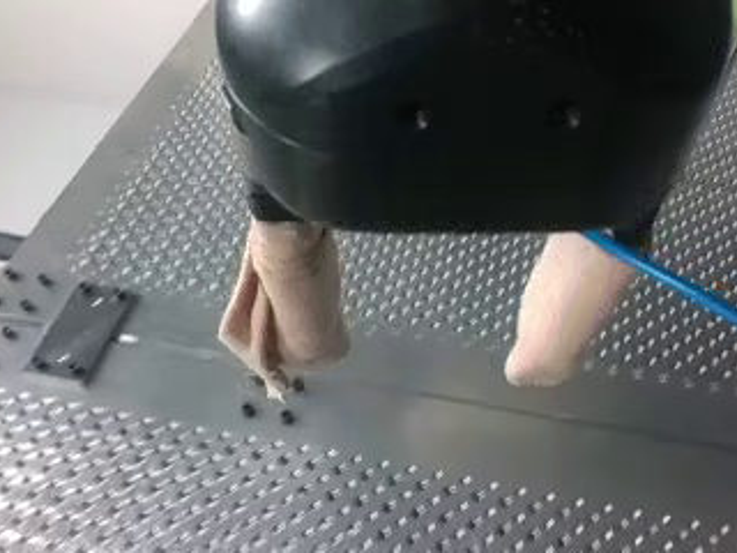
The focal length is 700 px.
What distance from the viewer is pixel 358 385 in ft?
1.833

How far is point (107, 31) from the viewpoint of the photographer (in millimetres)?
1723

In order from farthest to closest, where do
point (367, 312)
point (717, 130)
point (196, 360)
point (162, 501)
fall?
1. point (717, 130)
2. point (367, 312)
3. point (196, 360)
4. point (162, 501)

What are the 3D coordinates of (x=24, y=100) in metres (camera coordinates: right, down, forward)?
(-0.910, -0.465, 1.911)

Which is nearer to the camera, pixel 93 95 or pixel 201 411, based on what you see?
pixel 201 411

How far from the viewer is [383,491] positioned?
19.55 inches

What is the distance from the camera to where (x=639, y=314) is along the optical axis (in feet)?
2.009

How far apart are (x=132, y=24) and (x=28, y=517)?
1460 mm

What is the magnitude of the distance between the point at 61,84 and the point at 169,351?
5.127 feet

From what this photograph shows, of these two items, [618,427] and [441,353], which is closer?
[618,427]

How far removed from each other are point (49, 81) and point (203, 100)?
4.203ft

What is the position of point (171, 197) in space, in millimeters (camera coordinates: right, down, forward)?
(-197, -79, 712)

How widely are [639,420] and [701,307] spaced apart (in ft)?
0.475

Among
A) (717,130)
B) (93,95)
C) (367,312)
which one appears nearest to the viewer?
(367,312)

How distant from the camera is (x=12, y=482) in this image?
0.498 meters

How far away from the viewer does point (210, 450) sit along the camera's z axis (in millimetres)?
518

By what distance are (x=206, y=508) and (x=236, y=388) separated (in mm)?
100

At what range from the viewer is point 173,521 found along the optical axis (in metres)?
0.483

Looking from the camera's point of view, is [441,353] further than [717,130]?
No

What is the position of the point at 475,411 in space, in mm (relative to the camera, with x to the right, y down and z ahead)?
(84, 106, 542)

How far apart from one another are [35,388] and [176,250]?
174 millimetres

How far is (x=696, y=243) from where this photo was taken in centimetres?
67.2

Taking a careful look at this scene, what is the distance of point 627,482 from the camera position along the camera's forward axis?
502 mm
